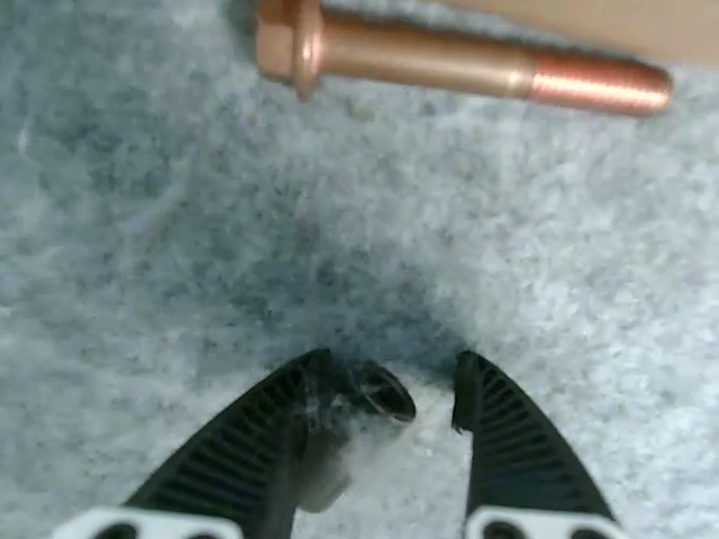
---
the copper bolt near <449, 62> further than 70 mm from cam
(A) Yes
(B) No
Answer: A
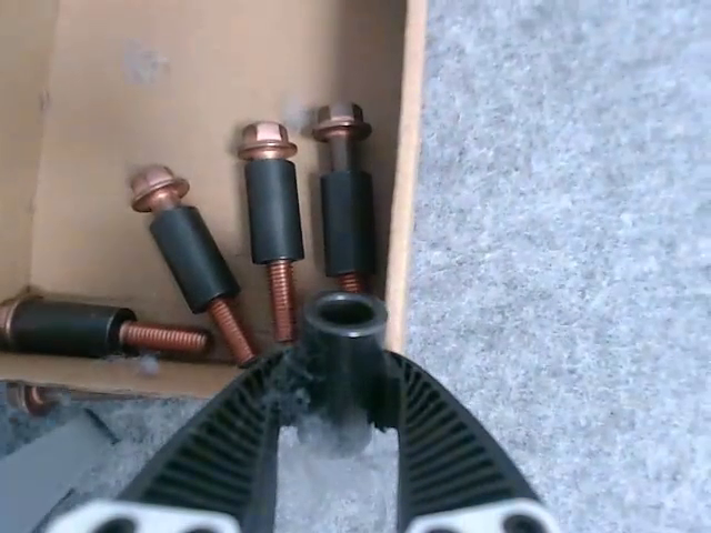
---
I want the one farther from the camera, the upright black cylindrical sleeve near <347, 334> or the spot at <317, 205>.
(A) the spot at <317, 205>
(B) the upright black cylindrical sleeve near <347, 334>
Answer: A
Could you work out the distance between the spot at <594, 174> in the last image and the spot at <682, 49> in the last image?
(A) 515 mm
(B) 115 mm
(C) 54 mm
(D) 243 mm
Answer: C
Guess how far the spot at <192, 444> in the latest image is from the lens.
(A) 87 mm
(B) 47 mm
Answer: A
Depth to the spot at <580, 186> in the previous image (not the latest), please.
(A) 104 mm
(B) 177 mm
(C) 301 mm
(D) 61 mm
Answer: A
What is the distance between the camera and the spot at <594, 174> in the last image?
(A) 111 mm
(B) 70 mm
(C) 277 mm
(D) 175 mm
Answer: D
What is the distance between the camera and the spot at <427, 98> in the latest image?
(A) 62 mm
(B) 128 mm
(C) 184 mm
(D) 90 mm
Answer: C
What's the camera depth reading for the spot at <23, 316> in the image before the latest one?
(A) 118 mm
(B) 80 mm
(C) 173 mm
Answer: A
